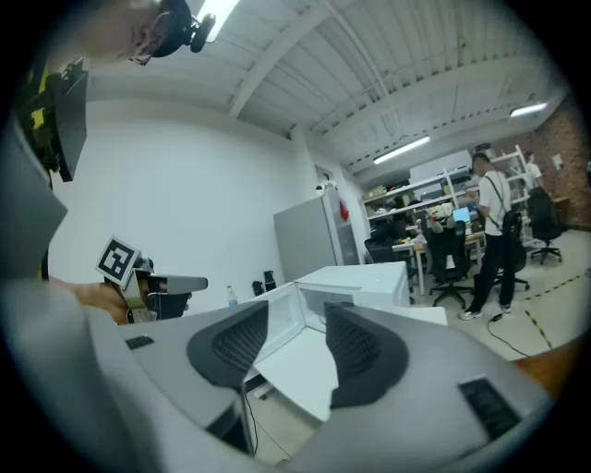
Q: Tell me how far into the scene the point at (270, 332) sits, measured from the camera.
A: Around 51.0 centimetres.
